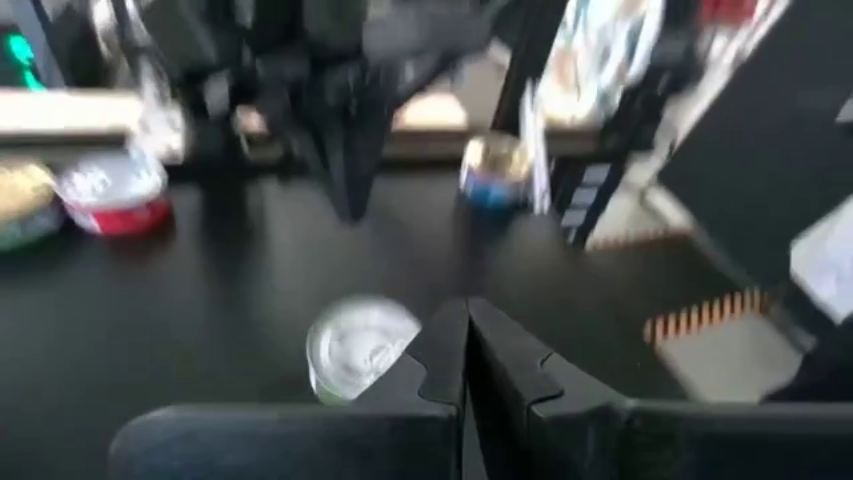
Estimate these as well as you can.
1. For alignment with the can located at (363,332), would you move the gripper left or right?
left
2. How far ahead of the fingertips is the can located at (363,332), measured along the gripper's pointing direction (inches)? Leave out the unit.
7.9
